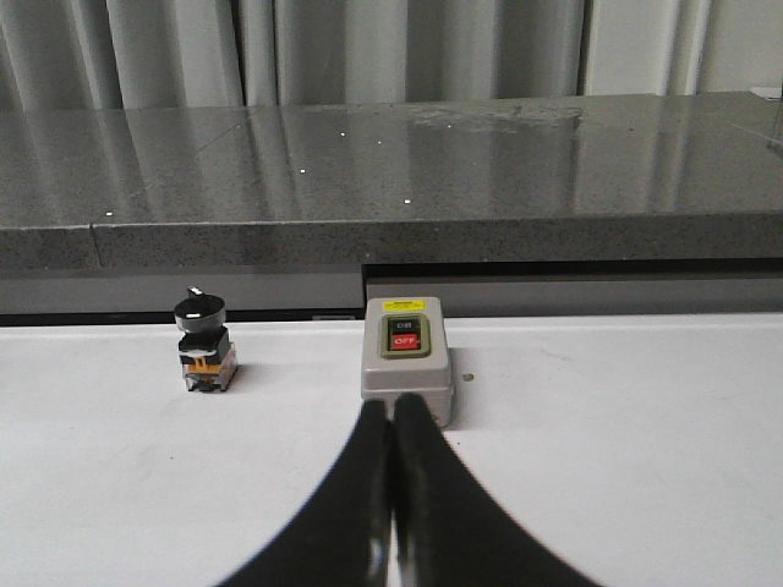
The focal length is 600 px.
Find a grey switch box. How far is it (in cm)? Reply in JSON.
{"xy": [406, 349], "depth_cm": 39.3}
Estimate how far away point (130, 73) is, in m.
1.052
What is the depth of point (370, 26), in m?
1.043
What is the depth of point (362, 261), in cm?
50.5
